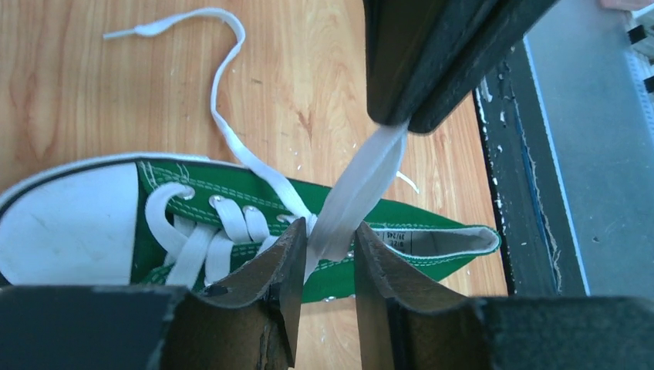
Measure the straight-line distance from the spot at column 318, row 87 to the spot at column 48, row 108. (in meters)
=> 0.172
Which object, the spot at column 237, row 80 or the spot at column 418, row 106, has more distance to the camera?
=> spot at column 237, row 80
Say which is nearer to the lens: the spot at column 621, row 175 or the spot at column 318, row 87.
=> spot at column 318, row 87
Identify the one closer to the camera: the spot at column 453, row 187 or the spot at column 234, row 183.
=> spot at column 234, row 183
I'd like the distance from the camera to the spot at column 48, row 108. (in meters)
=> 0.179
how far apart the spot at column 234, row 183 and the spot at column 237, row 80
(in meters)
=> 0.092
